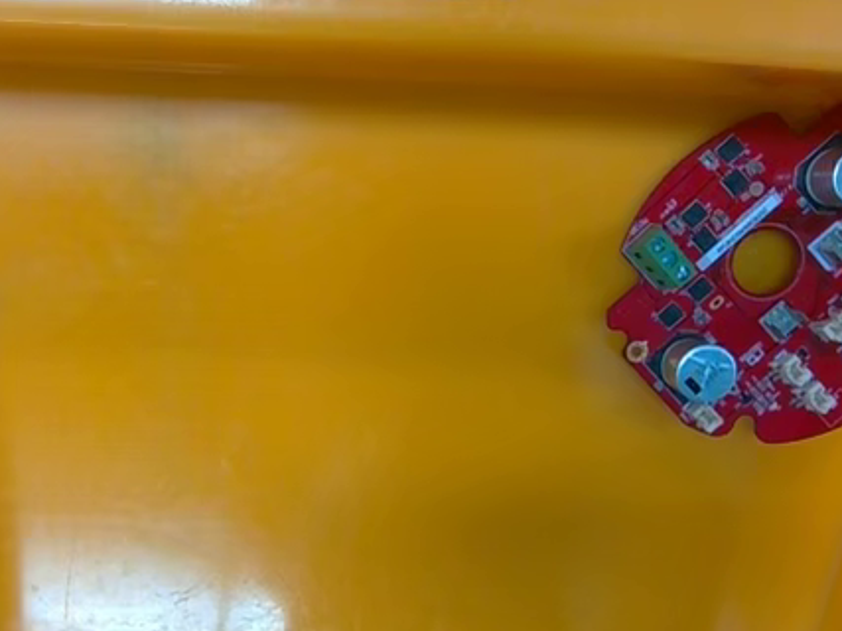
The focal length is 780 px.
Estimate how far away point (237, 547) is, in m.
0.251
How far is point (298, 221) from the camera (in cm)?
21.5
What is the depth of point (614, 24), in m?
0.140
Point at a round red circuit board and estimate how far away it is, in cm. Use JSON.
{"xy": [746, 282], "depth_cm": 21.9}
